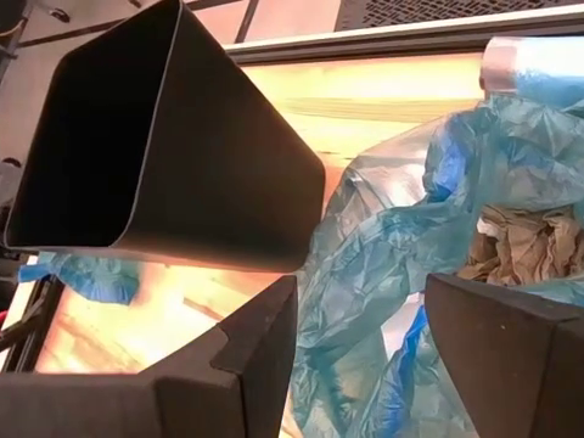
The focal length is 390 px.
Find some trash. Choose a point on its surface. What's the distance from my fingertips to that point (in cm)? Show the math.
Where the fingertips would meet: at (362, 288), depth ≈ 10.9 cm
Trash: at (101, 279), depth ≈ 57.9 cm
Ahead = object depth − fingertip depth = 57.9 − 10.9 = 47.0 cm
Right of the fingertips ≈ -34.0 cm
Down from the fingertips ≈ 6.7 cm
Total distance = √(ahead² + right² + down²) = √(47.0² + (-34.0)² + 6.7²) = 58.4 cm
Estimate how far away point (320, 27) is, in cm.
168.7
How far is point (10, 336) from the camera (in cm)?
67.2
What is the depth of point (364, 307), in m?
0.225
